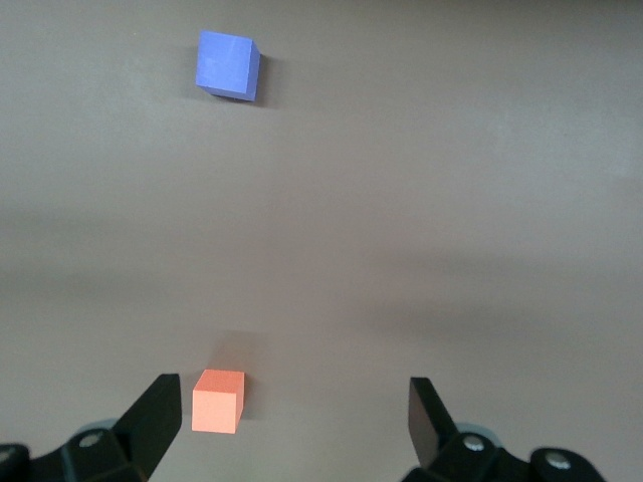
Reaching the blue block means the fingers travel 95 mm left, 237 mm up and 308 mm forward.
